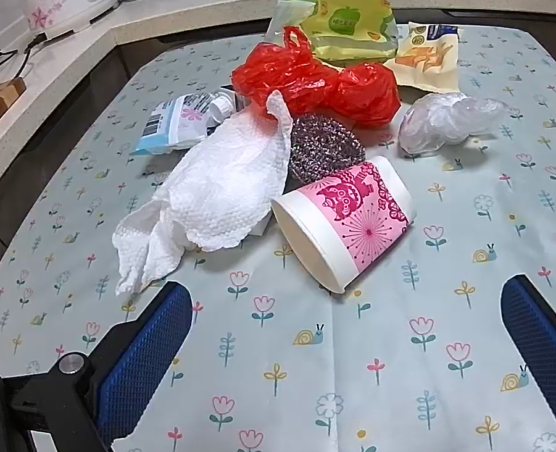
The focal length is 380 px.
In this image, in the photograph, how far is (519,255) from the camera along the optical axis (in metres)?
0.238

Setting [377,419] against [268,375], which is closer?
[377,419]

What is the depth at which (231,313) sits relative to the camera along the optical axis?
0.271m

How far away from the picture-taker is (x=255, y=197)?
287 mm

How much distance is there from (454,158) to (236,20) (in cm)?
45.0

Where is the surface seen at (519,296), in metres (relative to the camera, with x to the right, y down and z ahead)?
(0.068, 0.023, 0.093)

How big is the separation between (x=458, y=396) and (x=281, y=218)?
167mm

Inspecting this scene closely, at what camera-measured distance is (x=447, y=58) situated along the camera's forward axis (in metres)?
0.342

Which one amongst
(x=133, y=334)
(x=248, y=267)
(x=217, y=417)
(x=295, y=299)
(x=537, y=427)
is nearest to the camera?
(x=133, y=334)

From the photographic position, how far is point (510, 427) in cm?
17.0

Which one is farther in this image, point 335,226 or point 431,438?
point 335,226

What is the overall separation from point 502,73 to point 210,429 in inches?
18.98

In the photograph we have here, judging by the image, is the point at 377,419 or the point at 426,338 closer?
the point at 377,419

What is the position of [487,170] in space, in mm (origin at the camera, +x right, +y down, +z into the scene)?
(183, -46, 294)

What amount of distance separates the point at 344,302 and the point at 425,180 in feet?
0.431

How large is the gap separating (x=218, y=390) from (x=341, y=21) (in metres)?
0.399

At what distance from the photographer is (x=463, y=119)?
27.1cm

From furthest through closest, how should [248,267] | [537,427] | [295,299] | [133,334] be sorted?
[248,267] > [295,299] > [537,427] > [133,334]

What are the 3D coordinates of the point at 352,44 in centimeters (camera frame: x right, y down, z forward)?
(8.4, -21.6, 41.1)

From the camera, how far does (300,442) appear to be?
20.2cm

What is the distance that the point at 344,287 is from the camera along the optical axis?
0.243 metres

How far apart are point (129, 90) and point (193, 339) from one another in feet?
1.527

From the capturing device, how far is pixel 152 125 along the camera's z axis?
38.1cm
